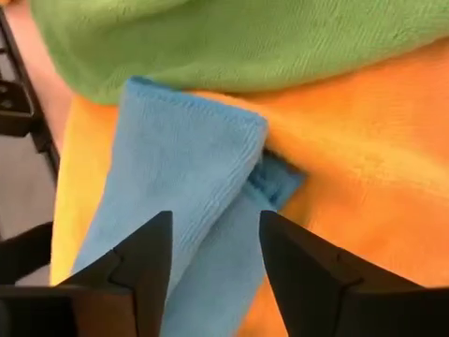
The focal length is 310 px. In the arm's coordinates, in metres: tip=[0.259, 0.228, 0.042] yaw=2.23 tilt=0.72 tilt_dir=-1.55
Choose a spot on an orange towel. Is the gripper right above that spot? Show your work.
Orange towel: at (383, 129)
Spot straight below the gripper: (269, 211)
Error right in the image ≈ 0.048 m
Error up in the image ≈ 0.036 m
Image right, in the arm's axes = (cos(yaw), sin(yaw)) = (cos(2.23), sin(2.23)) = (-0.612, 0.790)
Image up, in the arm's axes = (-sin(yaw), cos(yaw)) = (-0.790, -0.612)
Move = error right × image right + error up × image up = 0.048 × (-0.612, 0.790) + 0.036 × (-0.790, -0.612) = (-0.058, 0.016) m
Target = tip + move = (0.259, 0.228) + (-0.058, 0.016) = (0.201, 0.244) m
Distance to move = √((-0.058)² + 0.016²) = 0.060 m
Lined up (within 0.02 m)? 0.060 ≥ 0.02, so no
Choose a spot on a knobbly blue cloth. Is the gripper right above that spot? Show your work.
Knobbly blue cloth: at (193, 168)
Spot straight below the gripper: (269, 211)
Error right in the image ≈ -0.026 m
Error up in the image ≈ 0.020 m
Image right, in the arm's axes = (cos(yaw), sin(yaw)) = (cos(2.23), sin(2.23)) = (-0.612, 0.790)
Image up, in the arm's axes = (-sin(yaw), cos(yaw)) = (-0.790, -0.612)
Move = error right × image right + error up × image up = -0.026 × (-0.612, 0.790) + 0.020 × (-0.790, -0.612) = (0.000, -0.033) m
Target = tip + move = (0.259, 0.228) + (0.000, -0.033) = (0.259, 0.195) m
Distance to move = √(0.000² + (-0.033)²) = 0.033 m
Lined up (within 0.02 m)? 0.033 ≥ 0.02, so no
